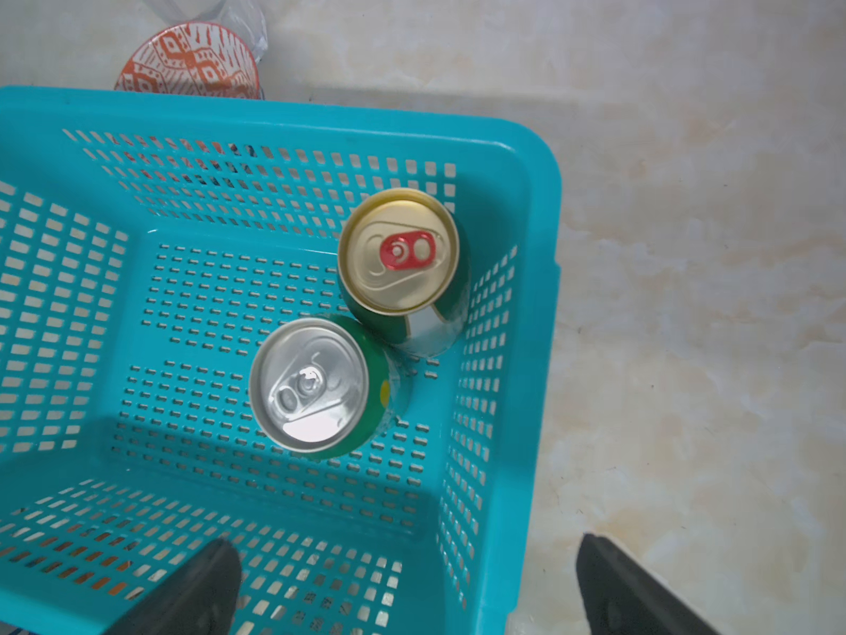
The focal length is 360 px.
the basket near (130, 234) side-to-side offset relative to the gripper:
left: 23.0 cm
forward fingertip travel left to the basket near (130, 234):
23.2 cm
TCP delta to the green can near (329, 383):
left: 3.6 cm / up: 0.3 cm / forward: 6.7 cm
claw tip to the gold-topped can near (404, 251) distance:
10.6 cm
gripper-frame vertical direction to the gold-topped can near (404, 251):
up
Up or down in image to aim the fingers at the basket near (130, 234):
up
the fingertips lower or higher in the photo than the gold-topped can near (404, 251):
lower
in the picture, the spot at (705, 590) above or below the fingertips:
below
